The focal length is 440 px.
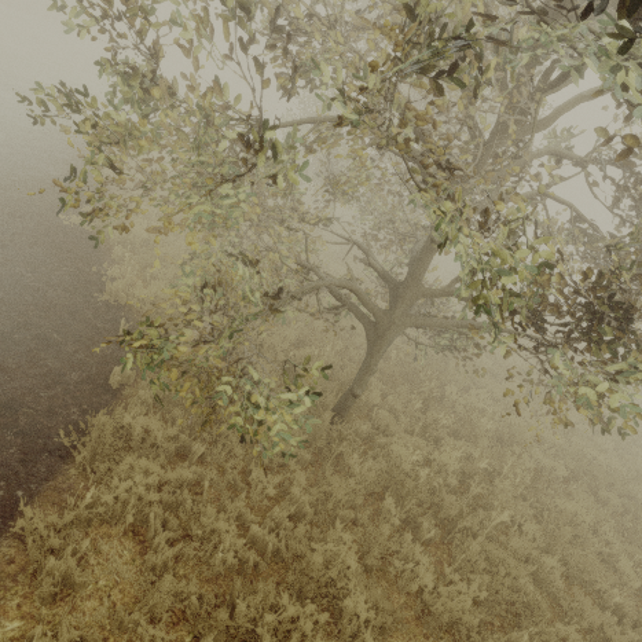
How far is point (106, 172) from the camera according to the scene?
1311 cm

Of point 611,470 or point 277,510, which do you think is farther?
point 611,470

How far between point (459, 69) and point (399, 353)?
789cm

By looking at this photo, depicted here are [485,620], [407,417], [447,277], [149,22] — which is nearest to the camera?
[149,22]

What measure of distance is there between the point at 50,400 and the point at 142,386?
1.08 meters

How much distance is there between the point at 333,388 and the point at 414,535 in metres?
2.60

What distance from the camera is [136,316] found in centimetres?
818

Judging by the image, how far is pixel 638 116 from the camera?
193 cm

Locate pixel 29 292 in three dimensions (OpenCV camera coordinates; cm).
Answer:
(-478, -51, 754)

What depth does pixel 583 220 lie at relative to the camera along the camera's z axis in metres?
6.78

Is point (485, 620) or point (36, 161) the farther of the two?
point (36, 161)

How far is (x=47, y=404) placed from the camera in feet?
19.2

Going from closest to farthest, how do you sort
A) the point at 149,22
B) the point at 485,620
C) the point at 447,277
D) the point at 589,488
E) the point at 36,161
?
1. the point at 149,22
2. the point at 485,620
3. the point at 589,488
4. the point at 36,161
5. the point at 447,277

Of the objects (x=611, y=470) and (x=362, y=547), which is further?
(x=611, y=470)

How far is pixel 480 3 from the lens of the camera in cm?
357

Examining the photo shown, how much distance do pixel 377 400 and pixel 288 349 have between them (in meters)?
1.94

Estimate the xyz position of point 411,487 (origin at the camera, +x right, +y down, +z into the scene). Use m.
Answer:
(1.31, 2.33, 6.35)

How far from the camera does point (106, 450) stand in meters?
5.32

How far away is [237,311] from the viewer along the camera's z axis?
5775 millimetres

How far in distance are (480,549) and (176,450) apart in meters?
4.28

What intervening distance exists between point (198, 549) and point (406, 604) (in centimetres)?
264

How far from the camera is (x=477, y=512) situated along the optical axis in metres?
7.01
